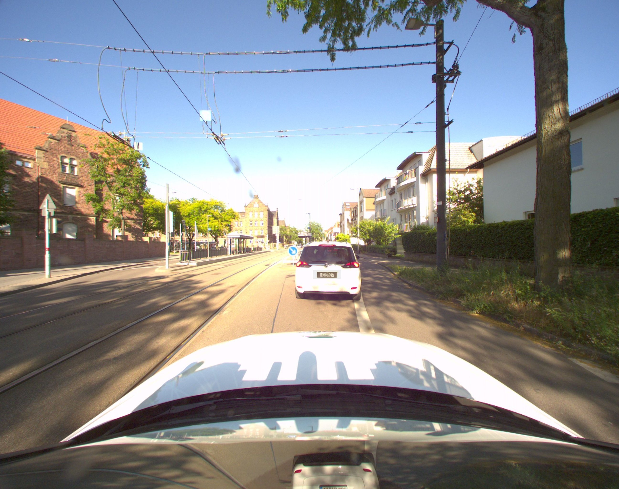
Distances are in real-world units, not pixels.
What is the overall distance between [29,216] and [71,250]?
58.5ft

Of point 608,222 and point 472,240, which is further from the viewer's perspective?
point 472,240

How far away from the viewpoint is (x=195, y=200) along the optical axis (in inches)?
2309

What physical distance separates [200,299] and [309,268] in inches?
135

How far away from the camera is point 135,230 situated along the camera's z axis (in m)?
37.7

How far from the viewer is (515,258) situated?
5956 millimetres

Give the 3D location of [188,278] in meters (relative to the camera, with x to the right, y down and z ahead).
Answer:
(-6.01, 1.68, 11.10)

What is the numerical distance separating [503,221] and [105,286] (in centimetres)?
1665

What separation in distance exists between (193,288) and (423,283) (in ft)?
27.7

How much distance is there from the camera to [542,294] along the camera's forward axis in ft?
14.9

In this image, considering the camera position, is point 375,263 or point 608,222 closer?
point 608,222

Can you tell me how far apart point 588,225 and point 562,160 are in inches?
155

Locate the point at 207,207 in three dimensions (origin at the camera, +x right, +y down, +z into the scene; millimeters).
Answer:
(-24154, -7909, 52667)

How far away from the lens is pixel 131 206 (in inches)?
1257

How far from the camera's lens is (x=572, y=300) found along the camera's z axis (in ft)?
13.2

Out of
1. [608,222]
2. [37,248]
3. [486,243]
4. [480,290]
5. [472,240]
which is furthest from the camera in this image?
[37,248]

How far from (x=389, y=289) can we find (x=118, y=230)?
38596 mm

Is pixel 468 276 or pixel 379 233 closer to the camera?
pixel 468 276

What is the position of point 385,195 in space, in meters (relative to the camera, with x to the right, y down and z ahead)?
(10.92, -7.10, 35.18)

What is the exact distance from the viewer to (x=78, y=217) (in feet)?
103

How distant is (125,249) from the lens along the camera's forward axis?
25.1m

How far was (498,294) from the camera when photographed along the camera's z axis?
501 centimetres

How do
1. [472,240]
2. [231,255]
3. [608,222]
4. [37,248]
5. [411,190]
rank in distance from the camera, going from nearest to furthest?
1. [608,222]
2. [472,240]
3. [37,248]
4. [411,190]
5. [231,255]
